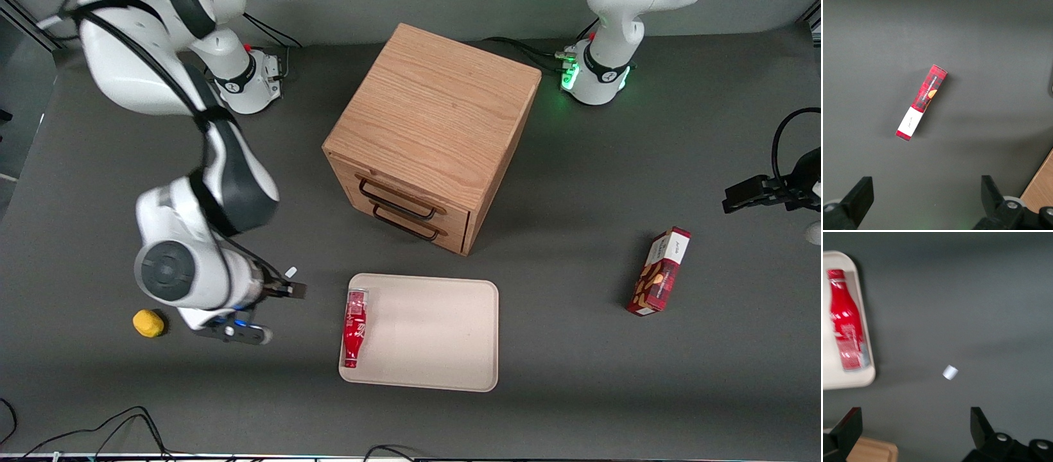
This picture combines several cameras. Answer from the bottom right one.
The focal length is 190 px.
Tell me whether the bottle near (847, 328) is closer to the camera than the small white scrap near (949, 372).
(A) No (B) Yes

B

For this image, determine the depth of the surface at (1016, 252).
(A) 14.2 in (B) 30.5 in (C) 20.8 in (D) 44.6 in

A

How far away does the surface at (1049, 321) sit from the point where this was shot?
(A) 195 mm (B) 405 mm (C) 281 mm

B

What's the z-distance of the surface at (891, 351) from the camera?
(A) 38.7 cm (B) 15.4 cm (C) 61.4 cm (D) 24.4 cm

A

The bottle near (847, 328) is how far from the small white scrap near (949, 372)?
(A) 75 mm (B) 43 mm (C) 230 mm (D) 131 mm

C

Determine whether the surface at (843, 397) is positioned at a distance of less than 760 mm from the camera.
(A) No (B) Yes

B

